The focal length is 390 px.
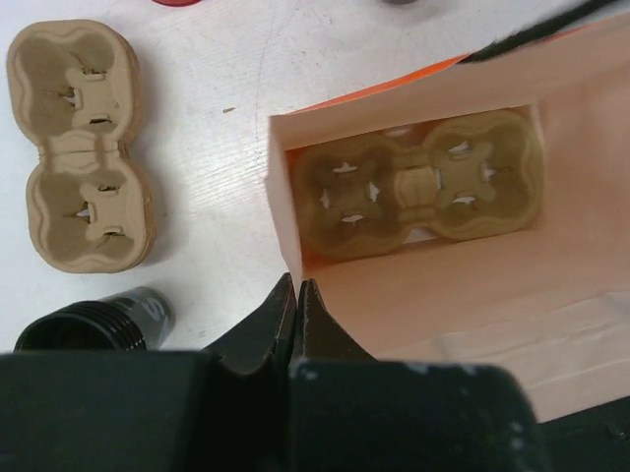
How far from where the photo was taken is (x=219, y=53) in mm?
372

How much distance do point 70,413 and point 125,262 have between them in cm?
34.2

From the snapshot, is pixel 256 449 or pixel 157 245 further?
pixel 157 245

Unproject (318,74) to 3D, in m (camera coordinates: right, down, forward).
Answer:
(0.005, -0.160, 0.371)

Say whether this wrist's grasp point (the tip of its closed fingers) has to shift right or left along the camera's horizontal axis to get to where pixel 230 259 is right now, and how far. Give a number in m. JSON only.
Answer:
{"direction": "left", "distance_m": 0.079}

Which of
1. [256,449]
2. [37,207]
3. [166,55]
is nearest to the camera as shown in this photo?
[256,449]

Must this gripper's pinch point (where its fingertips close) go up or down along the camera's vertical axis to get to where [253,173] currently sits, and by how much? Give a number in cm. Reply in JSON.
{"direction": "up", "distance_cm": 8.4}

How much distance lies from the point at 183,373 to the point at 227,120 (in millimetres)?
378

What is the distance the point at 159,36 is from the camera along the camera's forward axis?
372mm

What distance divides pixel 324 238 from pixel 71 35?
26.9cm

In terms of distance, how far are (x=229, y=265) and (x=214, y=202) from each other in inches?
2.60

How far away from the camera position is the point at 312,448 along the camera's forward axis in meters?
0.029

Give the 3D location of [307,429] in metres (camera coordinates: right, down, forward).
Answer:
(0.000, 0.015, 0.030)

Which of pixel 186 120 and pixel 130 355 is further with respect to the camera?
pixel 186 120

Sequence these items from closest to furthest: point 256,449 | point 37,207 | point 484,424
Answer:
point 484,424 → point 256,449 → point 37,207

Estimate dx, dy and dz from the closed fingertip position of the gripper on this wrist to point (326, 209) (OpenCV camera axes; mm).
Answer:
(17, -43, 185)

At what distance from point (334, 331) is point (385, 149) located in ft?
0.828

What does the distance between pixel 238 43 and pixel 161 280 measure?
0.250 m

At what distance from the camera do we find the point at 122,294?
36.2 cm

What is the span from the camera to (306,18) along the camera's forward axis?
365 mm

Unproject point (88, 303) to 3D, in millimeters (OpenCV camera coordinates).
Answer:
(-179, 50, 305)

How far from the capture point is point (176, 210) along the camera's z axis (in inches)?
15.50

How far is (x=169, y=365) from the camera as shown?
3.3 cm

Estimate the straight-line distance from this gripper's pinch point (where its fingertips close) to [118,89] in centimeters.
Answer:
27.5

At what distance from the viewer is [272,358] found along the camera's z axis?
0.239 ft

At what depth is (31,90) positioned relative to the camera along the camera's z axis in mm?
327

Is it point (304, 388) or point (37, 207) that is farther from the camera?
point (37, 207)
